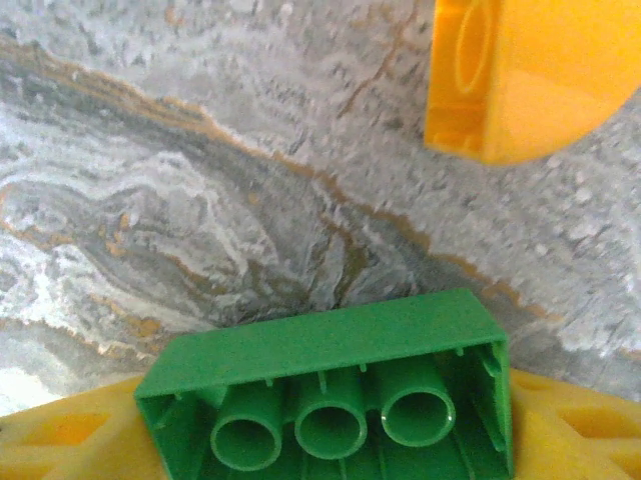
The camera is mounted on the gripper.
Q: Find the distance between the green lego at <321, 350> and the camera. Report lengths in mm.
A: Approx. 71 mm
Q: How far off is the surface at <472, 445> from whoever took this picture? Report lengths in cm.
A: Approx. 7.8 cm
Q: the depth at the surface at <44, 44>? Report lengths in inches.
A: Approx. 2.8 in
